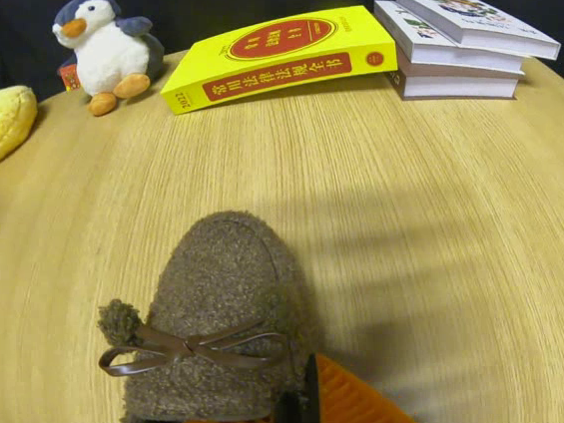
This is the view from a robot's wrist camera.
Q1. the depth at the thin brown bow @ (191,349)? Roughly is fine.
A1. The photo places the thin brown bow @ (191,349) at a depth of 111 millimetres.

Q2. If I drew a straight line from the penguin toy @ (105,53) to the wooden table @ (447,235), how long would it be? Roughly is fine.
A2. Straight-line distance, the penguin toy @ (105,53) to the wooden table @ (447,235): 477 millimetres.

Q3. Is it the case that the penguin toy @ (105,53) is closer to the camera than the yellow book @ (282,59)? True or false?
A3. False.

Q4. Which is at a greater distance from the camera, the wooden table @ (447,235) or pixel (167,22)?
A4. Depth comparison of the wooden table @ (447,235) and pixel (167,22): the farther is pixel (167,22).

Q5. From where this photo was taken, how far away is pixel (273,83)? Roughly is fine.
A5. Looking through the camera, pixel (273,83) is about 325 millimetres away.

